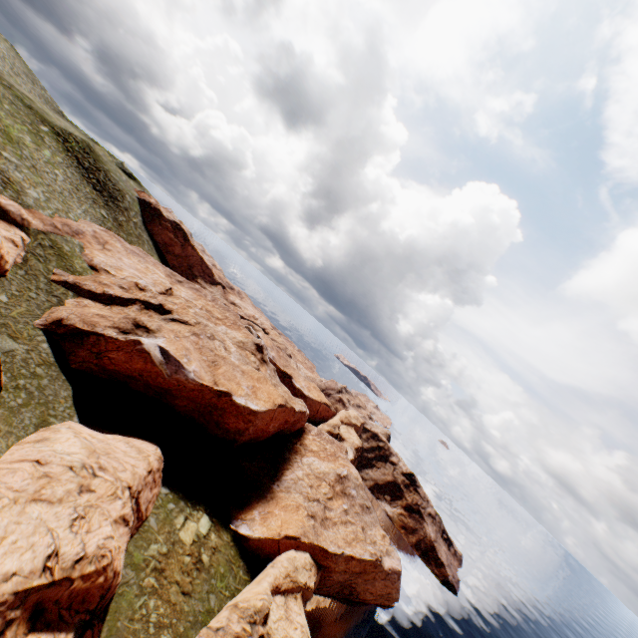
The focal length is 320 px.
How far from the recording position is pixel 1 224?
2952 centimetres

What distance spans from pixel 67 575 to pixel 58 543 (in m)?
1.54

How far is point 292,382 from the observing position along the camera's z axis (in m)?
68.9

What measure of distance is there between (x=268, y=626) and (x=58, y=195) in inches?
2145

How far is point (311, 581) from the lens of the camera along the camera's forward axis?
31.4m

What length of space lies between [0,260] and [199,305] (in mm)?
32057

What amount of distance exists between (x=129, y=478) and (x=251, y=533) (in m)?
16.3

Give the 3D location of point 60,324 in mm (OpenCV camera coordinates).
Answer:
(-22972, 487, 28328)

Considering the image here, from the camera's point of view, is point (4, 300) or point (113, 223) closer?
point (4, 300)

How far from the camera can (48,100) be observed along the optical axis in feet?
234

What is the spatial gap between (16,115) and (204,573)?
207ft

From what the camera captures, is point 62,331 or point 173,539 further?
point 62,331

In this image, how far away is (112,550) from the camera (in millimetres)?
17562

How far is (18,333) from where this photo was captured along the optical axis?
2541 cm

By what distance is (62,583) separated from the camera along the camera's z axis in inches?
597

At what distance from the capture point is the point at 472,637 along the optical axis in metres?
53.9

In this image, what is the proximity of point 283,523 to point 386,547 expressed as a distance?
599 inches

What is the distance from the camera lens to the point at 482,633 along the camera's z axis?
57.7 meters

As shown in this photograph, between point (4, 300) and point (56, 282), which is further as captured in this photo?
point (56, 282)

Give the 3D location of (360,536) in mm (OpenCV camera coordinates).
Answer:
(5208, 27419, 40156)

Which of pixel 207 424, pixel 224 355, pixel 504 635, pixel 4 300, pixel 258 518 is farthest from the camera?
pixel 504 635

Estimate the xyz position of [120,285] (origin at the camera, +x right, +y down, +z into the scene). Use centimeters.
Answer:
(-2404, -404, 3856)

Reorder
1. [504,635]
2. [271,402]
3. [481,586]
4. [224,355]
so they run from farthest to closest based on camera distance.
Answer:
1. [481,586]
2. [504,635]
3. [224,355]
4. [271,402]
